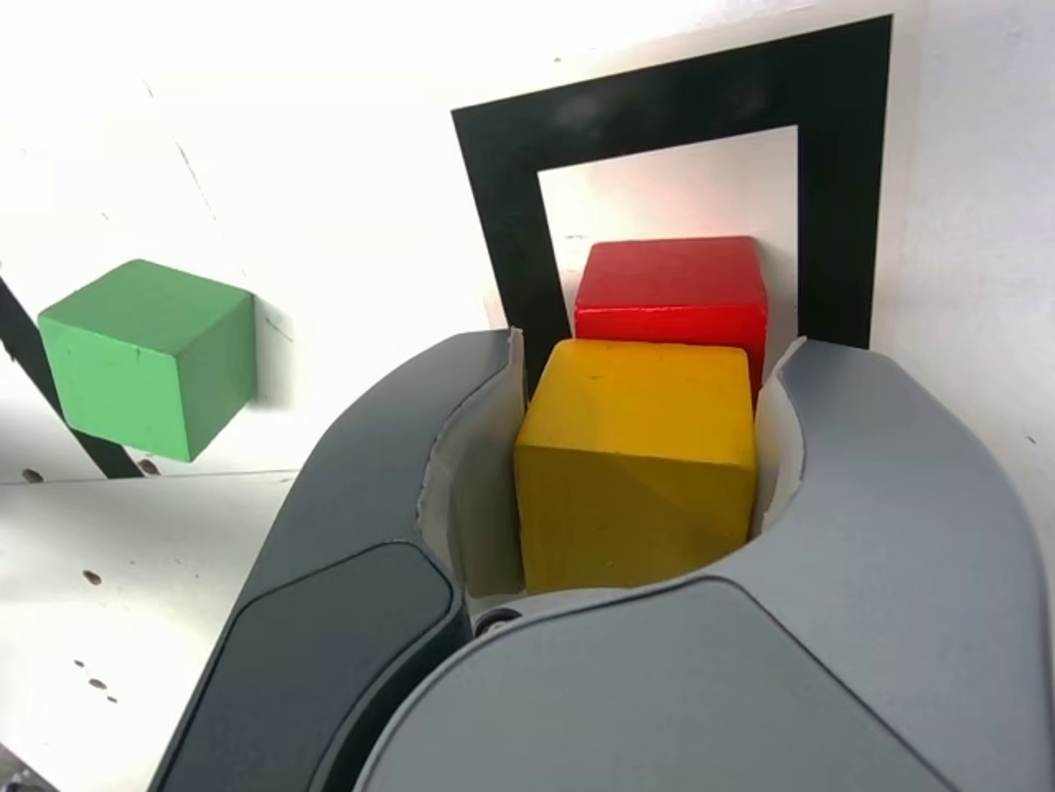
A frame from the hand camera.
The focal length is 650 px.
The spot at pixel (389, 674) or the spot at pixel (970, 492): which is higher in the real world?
the spot at pixel (389, 674)
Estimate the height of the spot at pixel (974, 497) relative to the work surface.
~10.5 cm
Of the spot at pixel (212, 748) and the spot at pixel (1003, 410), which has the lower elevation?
the spot at pixel (1003, 410)
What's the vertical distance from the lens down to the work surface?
~16.3 cm
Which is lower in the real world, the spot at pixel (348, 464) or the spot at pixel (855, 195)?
the spot at pixel (855, 195)
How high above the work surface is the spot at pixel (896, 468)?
~10.1 cm
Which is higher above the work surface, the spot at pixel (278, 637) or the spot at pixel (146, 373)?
the spot at pixel (278, 637)
